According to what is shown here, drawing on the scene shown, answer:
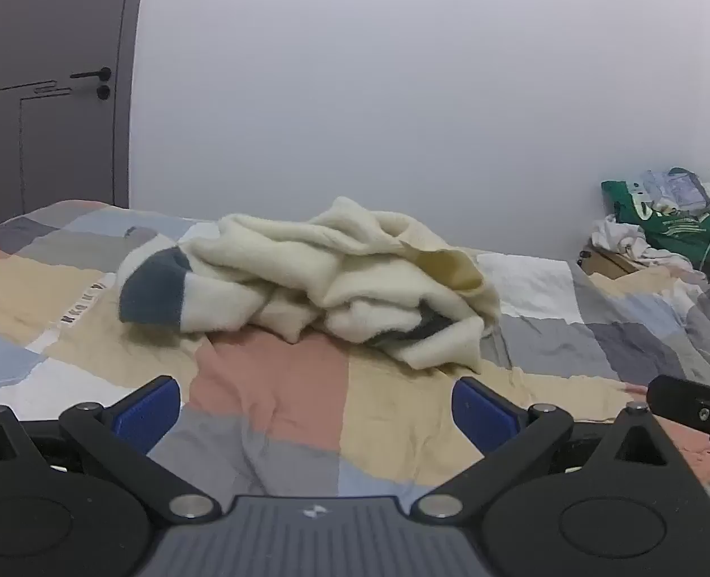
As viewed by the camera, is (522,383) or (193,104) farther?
(193,104)

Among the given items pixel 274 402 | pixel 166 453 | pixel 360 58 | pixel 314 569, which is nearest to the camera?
pixel 314 569

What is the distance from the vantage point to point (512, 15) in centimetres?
106.5

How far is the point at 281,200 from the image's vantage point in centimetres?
137.0

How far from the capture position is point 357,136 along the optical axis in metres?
1.270

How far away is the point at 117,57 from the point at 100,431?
1.631 metres

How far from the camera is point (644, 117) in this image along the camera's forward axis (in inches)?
45.42

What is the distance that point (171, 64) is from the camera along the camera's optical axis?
3.935 feet

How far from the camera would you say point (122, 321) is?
451 millimetres

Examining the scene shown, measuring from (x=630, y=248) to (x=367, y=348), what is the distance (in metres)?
1.129

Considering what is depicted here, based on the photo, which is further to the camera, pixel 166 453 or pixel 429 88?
pixel 429 88

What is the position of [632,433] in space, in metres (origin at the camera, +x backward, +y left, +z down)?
(-0.078, -0.065, 0.033)

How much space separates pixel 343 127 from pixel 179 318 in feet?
3.227

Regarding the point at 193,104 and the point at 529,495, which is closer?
the point at 529,495

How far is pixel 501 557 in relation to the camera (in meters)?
0.048

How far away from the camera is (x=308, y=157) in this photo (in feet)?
4.290

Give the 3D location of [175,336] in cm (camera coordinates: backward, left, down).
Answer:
(-47.5, 21.7, 5.9)

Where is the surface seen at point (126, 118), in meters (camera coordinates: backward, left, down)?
(-1.284, 0.829, -0.631)

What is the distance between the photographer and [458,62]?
45.30 inches

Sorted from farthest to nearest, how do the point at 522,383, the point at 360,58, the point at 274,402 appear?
1. the point at 360,58
2. the point at 522,383
3. the point at 274,402

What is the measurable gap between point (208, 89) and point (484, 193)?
0.982 meters

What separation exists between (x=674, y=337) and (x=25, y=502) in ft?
3.216

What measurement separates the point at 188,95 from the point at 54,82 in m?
0.656
